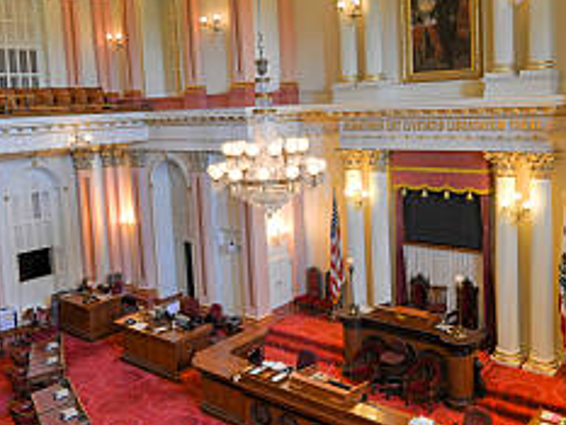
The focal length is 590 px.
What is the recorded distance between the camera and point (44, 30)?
46.7ft

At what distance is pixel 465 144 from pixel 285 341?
17.3 feet

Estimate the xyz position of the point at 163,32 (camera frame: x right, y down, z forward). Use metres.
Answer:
(-2.88, -4.49, 14.50)

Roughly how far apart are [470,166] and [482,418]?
4.48m

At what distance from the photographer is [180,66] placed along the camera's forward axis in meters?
13.9

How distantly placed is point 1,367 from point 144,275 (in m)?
3.78

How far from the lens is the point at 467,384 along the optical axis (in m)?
9.16

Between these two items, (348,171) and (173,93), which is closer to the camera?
(348,171)

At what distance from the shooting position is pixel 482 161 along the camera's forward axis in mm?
10046

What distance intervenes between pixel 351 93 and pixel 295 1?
2.67 meters

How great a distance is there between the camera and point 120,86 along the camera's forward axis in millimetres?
15040

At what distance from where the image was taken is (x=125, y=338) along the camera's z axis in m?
12.0

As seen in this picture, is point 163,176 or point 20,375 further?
point 163,176

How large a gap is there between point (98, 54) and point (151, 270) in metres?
5.56

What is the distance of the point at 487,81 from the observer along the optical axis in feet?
31.3

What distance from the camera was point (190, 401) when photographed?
10266mm

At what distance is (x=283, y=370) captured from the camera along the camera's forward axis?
9.13m

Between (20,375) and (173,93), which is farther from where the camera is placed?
(173,93)

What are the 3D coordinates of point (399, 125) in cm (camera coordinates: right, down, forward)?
(220, -166, 1073)

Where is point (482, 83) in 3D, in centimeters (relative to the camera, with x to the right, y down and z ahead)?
(350, -227, 991)

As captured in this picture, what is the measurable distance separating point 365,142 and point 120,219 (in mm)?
6898
